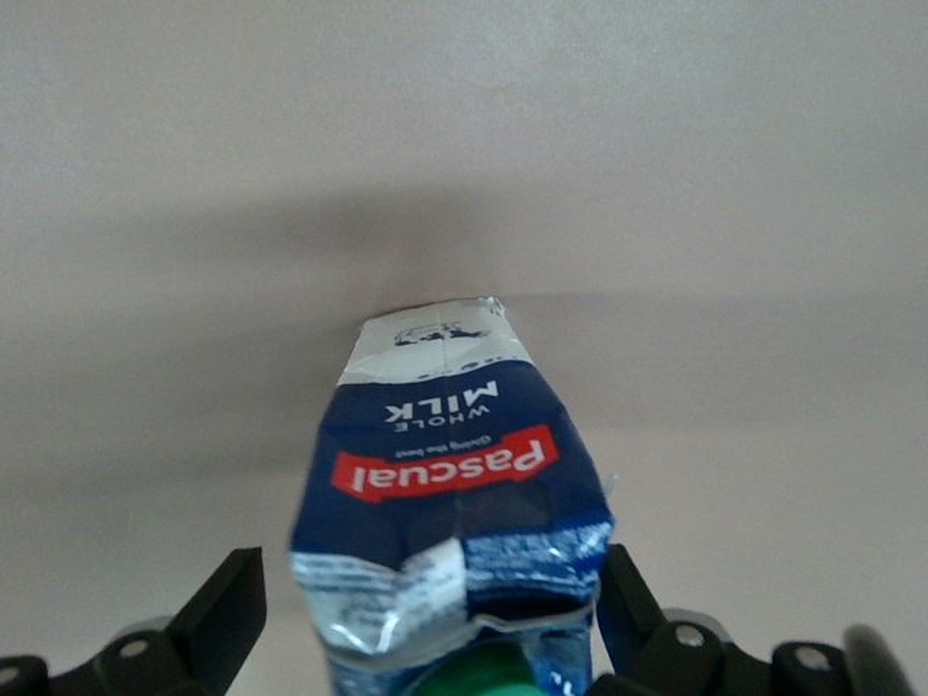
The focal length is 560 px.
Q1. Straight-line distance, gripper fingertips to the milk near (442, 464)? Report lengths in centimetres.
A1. Roughly 3.6 centimetres.

